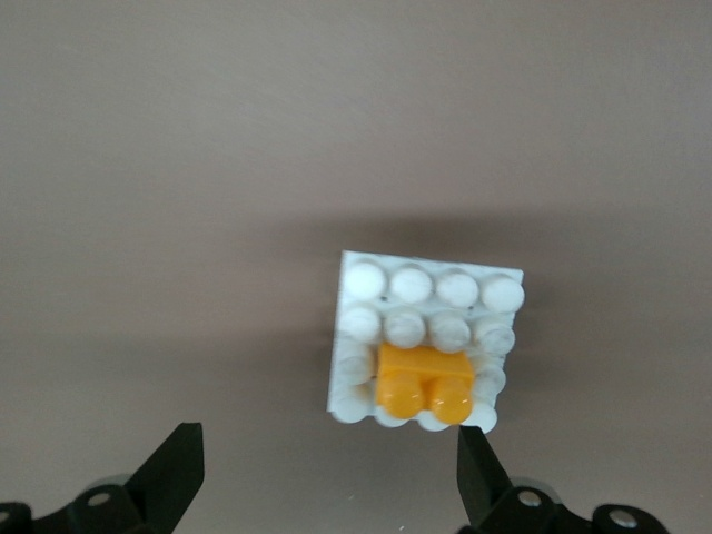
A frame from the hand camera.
> Compute the depth of the yellow block near (x=423, y=382) in camera coordinates. [mm] Just the number.
286
> Guess how far point (x=218, y=83) is from the lens. [mm] Just the number.
276
> In this picture, how far from the camera is point (x=86, y=142)? [mm] Just the number.
285
> How far are point (x=6, y=216) and the yellow block near (x=423, y=382) from each other? [mm] Just the number.
310
> Point (x=268, y=257) — depth? [mm] Just the number.
307
> Give the depth of point (x=125, y=201) relative to the camera. [mm] Just the number.
295
> Depth reading at point (x=339, y=408)? [mm] Just the number.
317
> how far away is point (x=336, y=216) from the camera in this shot
[mm] Just the number.
300
